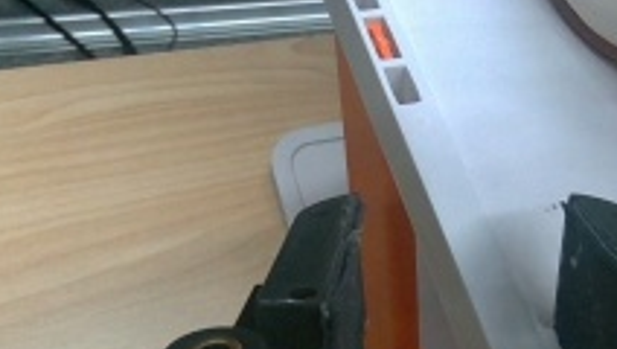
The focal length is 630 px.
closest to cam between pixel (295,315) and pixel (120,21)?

pixel (295,315)

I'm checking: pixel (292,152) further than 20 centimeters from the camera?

yes

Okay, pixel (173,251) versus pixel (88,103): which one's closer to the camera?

Pixel (173,251), it seems.

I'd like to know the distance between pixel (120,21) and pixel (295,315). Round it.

The distance is about 123 centimeters.

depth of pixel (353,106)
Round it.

Its depth is about 14 centimeters.

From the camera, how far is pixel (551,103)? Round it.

Roughly 13 centimeters from the viewpoint.

